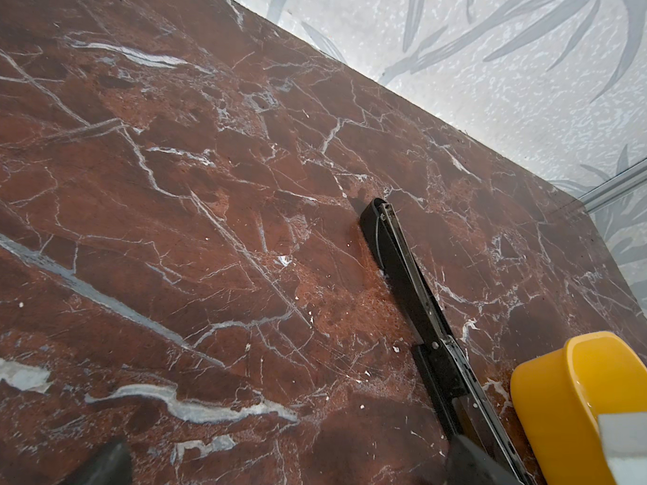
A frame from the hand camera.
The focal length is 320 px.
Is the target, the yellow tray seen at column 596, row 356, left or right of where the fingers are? Right, as far as I can tell.
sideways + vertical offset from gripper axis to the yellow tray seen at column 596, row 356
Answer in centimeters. Go 33.4 cm right and 14.0 cm down.
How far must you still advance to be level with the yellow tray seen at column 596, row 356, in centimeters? The yellow tray seen at column 596, row 356 is 20.2 cm ahead.
